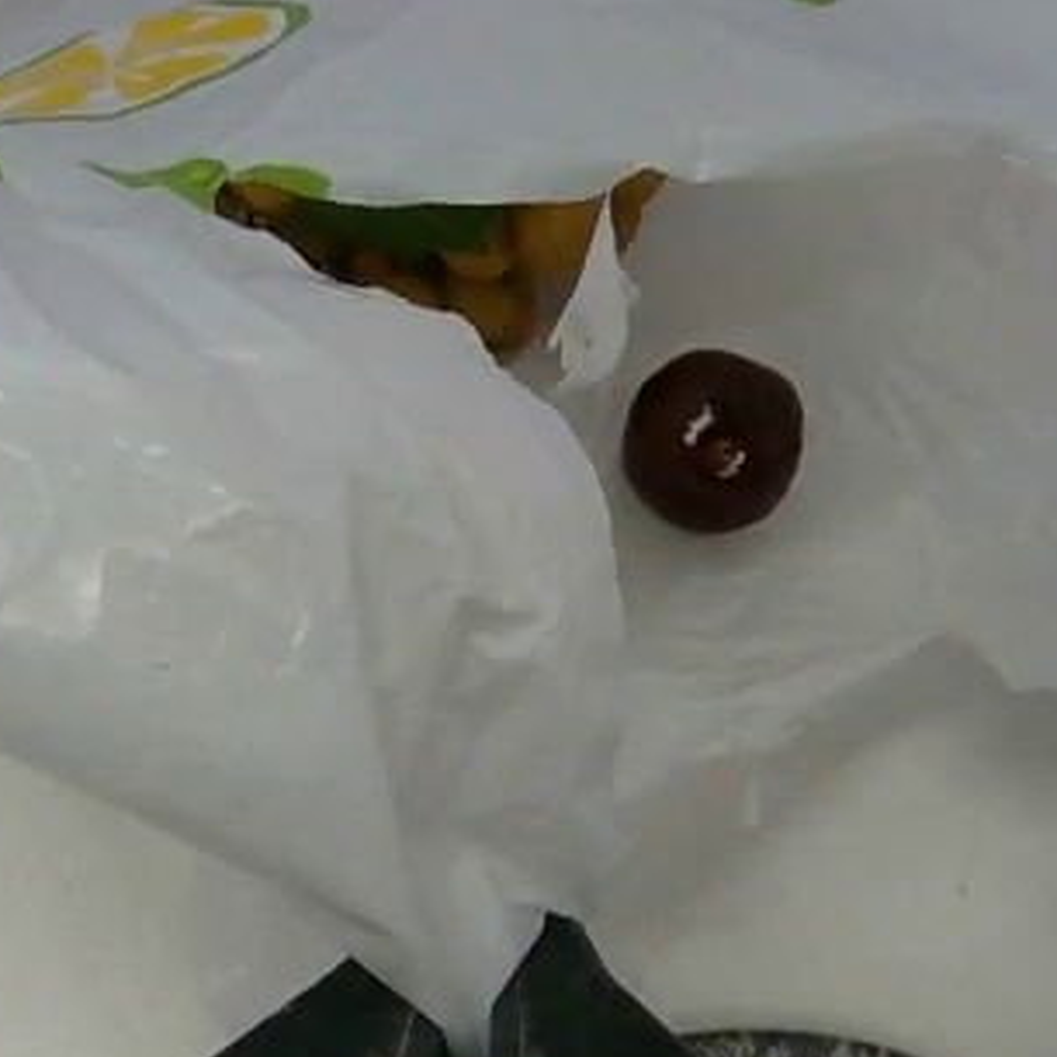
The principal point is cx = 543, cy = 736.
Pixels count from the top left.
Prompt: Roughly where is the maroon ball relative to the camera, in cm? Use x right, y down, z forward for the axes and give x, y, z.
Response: (5.0, -8.9, 38.6)

